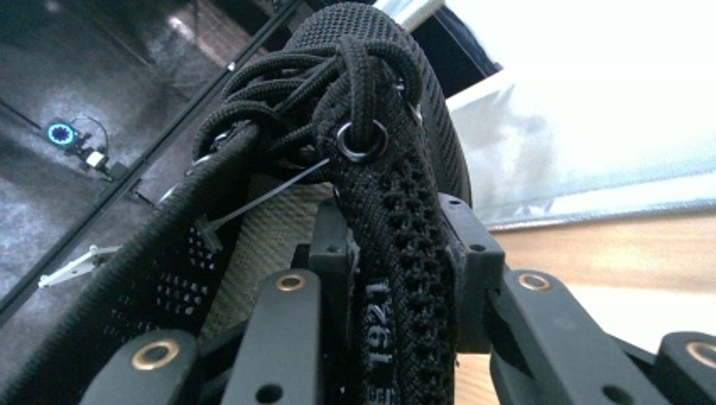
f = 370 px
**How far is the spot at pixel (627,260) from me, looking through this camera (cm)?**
23.0

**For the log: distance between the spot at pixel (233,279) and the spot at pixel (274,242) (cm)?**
1.6

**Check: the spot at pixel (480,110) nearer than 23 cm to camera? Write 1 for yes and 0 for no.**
0

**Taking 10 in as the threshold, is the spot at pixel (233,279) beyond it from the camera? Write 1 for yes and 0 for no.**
0

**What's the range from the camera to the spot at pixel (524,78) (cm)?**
46.8

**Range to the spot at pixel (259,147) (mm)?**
100

